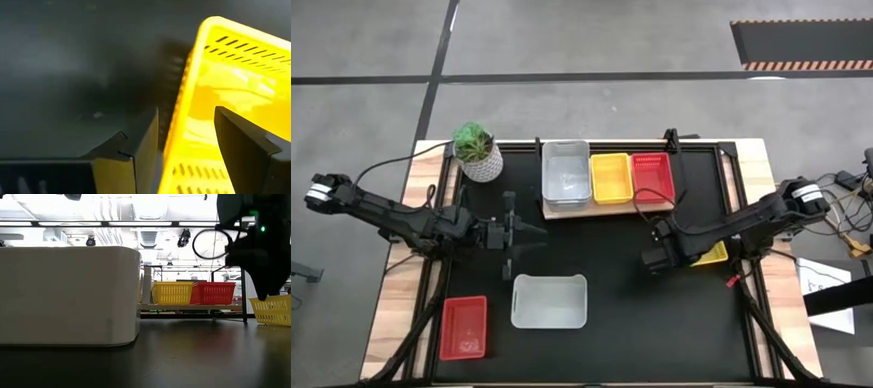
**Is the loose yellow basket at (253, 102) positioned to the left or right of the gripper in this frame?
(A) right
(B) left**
A

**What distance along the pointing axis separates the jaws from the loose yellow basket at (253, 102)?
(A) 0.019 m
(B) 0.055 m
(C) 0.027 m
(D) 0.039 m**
B

